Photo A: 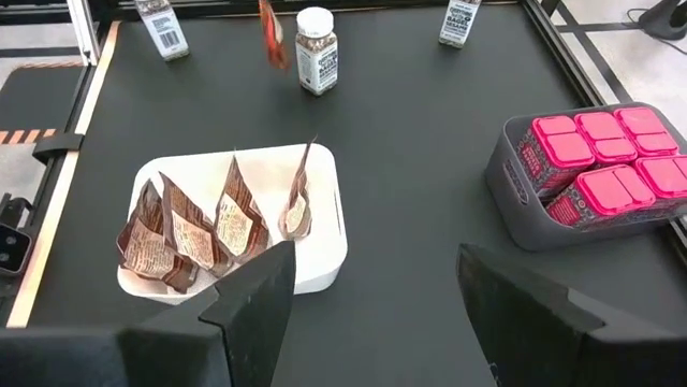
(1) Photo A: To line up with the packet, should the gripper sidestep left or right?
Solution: left
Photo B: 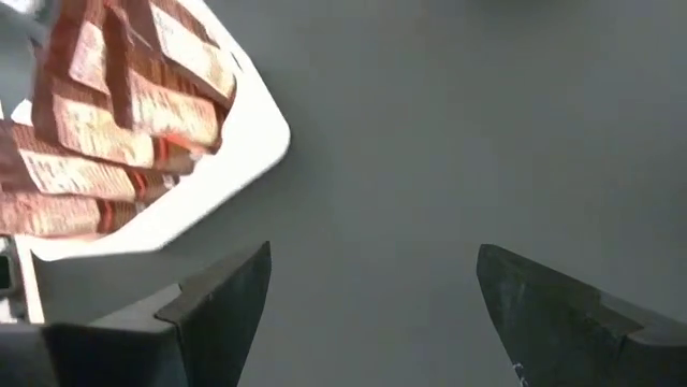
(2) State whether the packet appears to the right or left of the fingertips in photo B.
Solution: left
